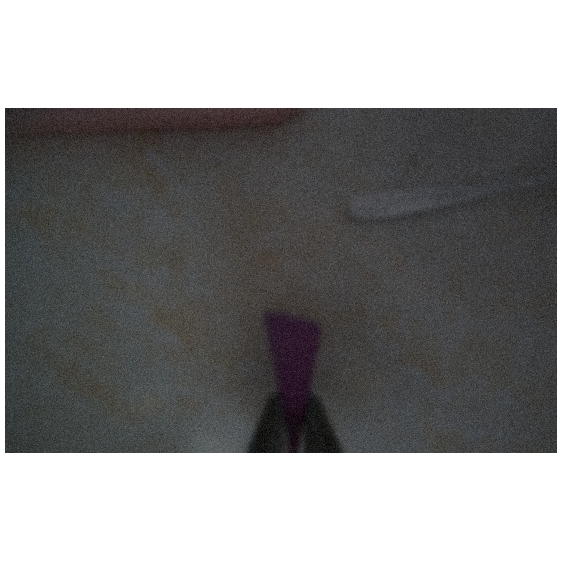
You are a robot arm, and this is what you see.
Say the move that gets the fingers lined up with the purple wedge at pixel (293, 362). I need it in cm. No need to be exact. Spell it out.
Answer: Right zero centimetres; up two centimetres
